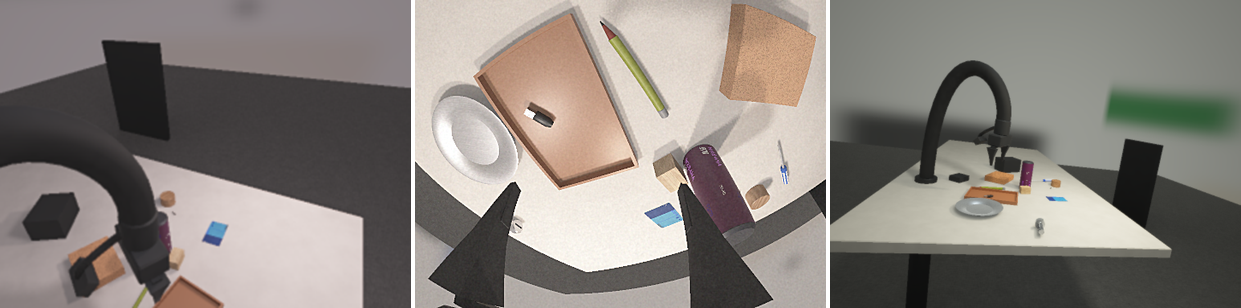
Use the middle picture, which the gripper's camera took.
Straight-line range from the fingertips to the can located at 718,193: 14.6 centimetres.
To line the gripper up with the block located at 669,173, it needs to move 7.8 centimetres right.
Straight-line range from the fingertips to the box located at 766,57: 21.0 centimetres.
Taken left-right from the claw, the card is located 10.1 centimetres right.
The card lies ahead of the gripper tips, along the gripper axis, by 11.6 centimetres.
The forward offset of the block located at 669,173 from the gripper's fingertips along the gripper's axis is 9.6 centimetres.
